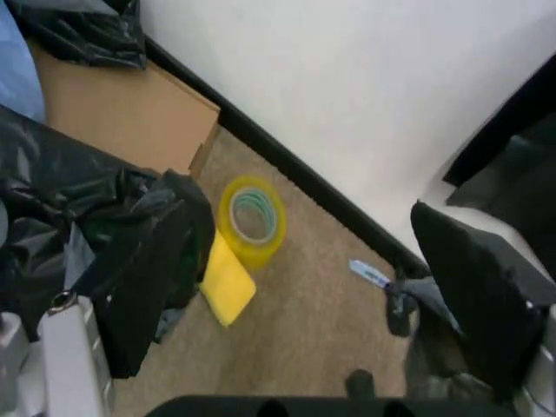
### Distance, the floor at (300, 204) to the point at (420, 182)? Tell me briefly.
About 22.8 centimeters apart.

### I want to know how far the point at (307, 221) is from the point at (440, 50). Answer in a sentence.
That's roughly 31.4 centimeters.

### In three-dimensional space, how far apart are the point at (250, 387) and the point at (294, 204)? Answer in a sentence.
It comes to 27.5 centimeters.

